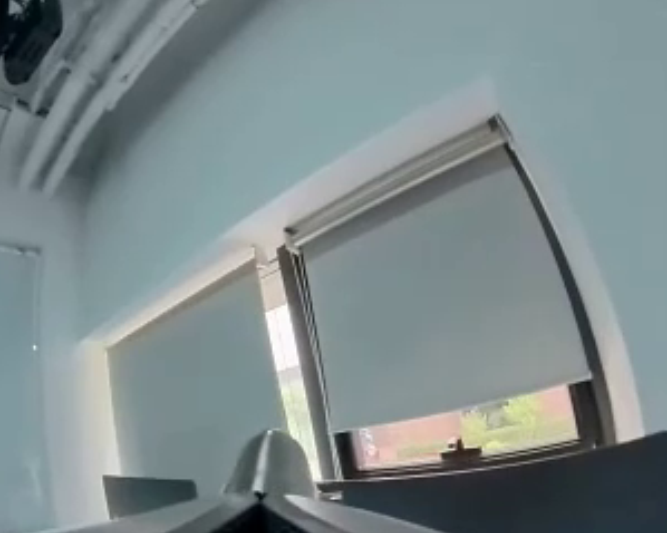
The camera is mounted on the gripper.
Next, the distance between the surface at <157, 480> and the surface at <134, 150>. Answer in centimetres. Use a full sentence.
The estimated distance from the surface at <134, 150> to the surface at <157, 480> is 169.2cm.
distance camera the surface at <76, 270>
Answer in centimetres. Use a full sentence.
In this image, the depth of the surface at <76, 270> is roughly 179.4cm.
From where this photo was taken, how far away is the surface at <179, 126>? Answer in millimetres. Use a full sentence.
The surface at <179, 126> has a depth from the camera of 1444mm.
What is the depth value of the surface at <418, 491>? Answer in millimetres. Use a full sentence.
Looking through the camera, the surface at <418, 491> is about 543mm away.
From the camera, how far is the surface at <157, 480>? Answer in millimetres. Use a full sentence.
The distance between the lens and the surface at <157, 480> is 950mm.
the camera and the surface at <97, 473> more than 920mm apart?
Yes
